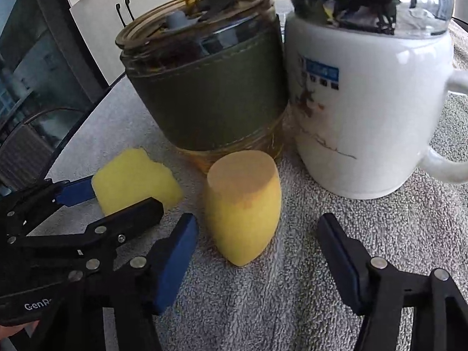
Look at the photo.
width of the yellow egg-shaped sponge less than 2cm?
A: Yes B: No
B

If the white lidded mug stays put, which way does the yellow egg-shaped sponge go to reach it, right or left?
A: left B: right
B

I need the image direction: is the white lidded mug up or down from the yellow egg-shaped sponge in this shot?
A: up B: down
A

